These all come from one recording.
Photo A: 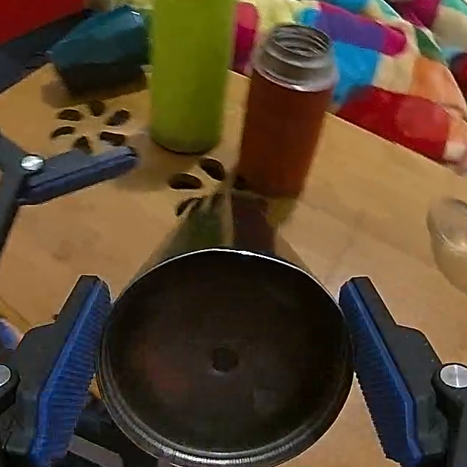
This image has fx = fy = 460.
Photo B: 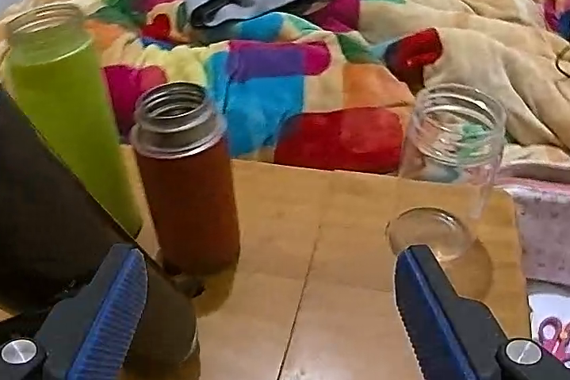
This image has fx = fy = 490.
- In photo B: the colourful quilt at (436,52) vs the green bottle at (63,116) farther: the colourful quilt
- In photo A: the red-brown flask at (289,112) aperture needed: 5.7 centimeters
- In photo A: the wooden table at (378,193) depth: 37.9 centimeters
